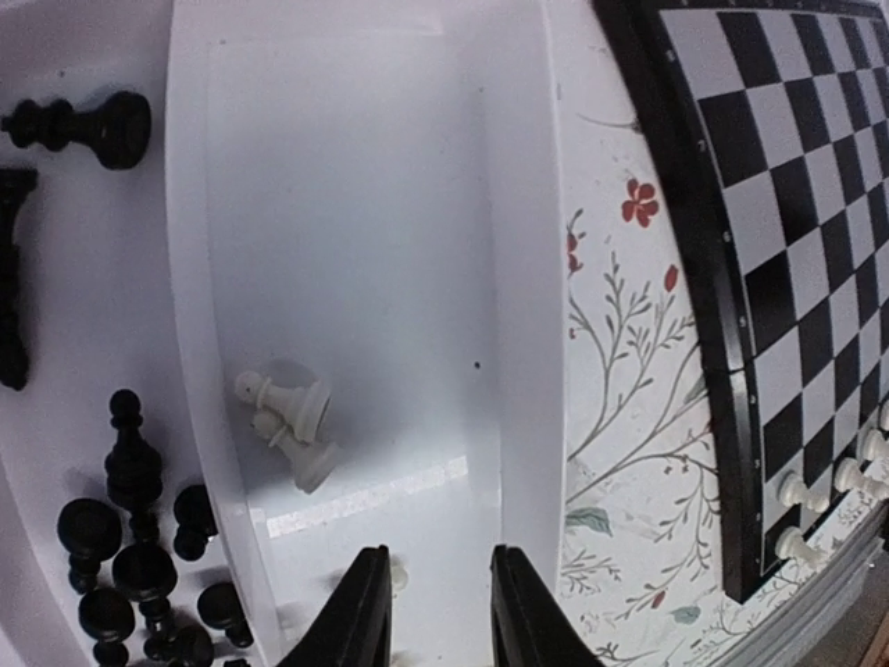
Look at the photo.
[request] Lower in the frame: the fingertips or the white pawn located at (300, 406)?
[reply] The fingertips are lower in the frame.
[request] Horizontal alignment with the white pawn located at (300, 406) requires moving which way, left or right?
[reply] It's left for the white pawn located at (300, 406).
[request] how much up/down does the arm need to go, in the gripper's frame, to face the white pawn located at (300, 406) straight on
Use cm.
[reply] Should be 1.8 centimetres up.
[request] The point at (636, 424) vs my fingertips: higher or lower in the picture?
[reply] The point at (636, 424) is higher in the picture.
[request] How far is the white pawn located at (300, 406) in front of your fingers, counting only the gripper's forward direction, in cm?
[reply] That'd be 3.4 centimetres.
